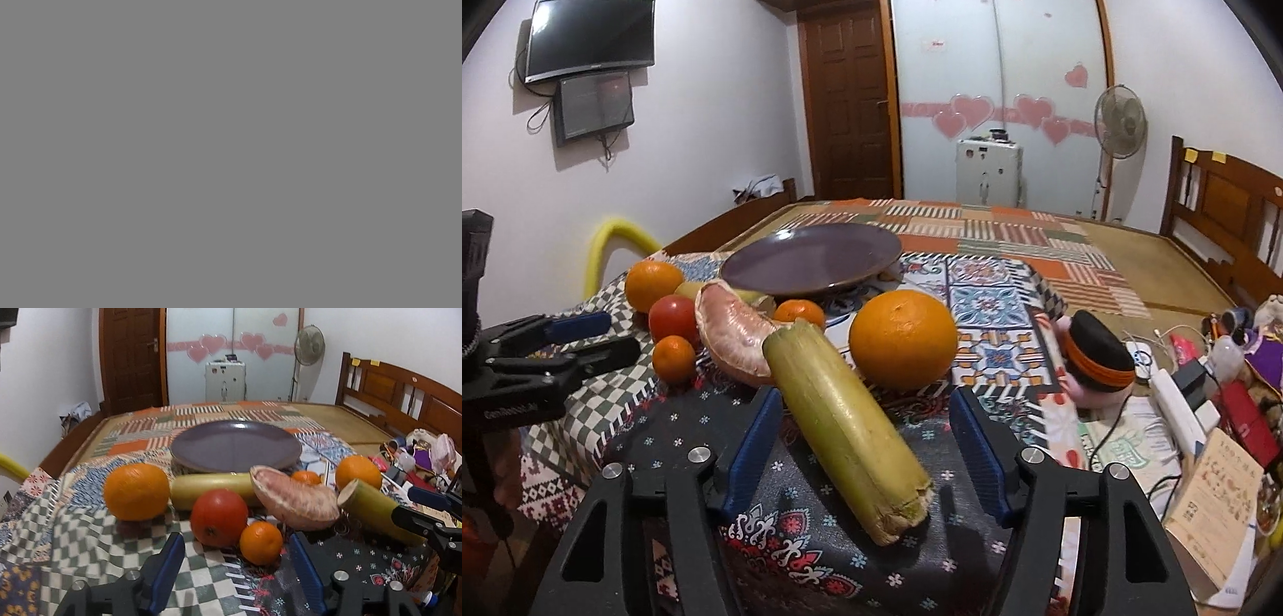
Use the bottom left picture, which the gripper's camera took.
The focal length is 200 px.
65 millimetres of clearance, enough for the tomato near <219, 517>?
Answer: yes
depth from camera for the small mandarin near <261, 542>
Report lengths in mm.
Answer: approx. 141 millimetres
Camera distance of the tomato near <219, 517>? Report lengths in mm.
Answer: approx. 149 millimetres
